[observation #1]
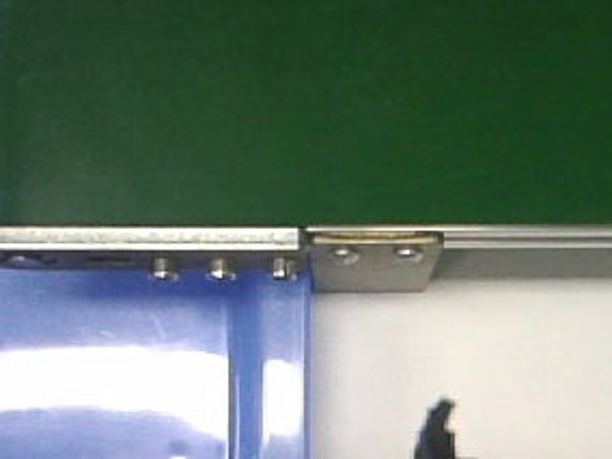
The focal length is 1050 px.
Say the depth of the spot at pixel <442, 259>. about 0.277 metres
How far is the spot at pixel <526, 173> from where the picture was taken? about 0.256 metres
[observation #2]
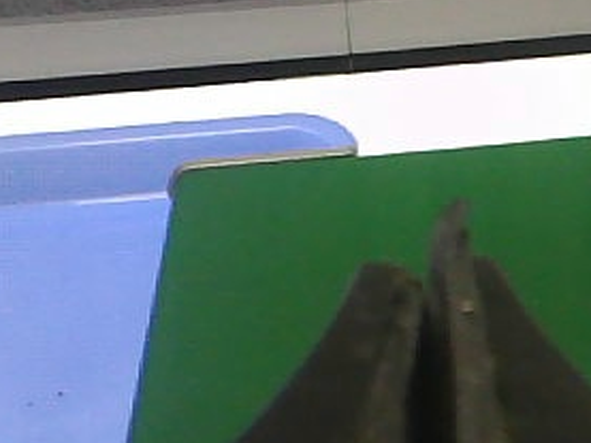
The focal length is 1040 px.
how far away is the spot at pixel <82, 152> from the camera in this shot about 0.545 metres
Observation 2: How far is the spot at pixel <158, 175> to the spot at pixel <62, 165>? about 0.047 metres
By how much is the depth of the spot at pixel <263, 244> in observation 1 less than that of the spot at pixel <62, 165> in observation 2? 0.293 metres
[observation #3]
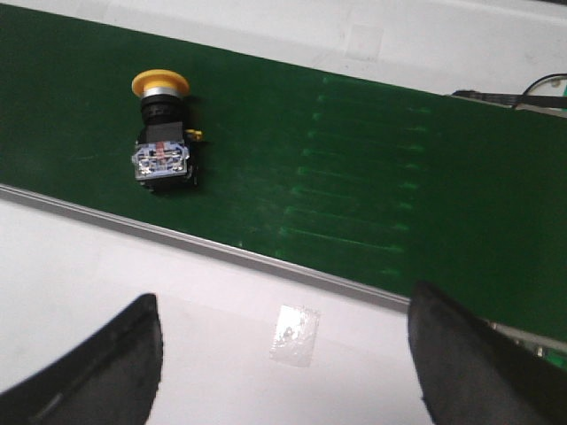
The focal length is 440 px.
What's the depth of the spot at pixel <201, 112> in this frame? about 0.325 metres
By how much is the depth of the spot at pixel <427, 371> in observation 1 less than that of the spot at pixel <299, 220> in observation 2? 0.109 metres
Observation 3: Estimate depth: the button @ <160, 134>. about 0.297 metres
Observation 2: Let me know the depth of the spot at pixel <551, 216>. about 0.406 metres
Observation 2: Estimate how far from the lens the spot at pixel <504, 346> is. about 0.095 metres
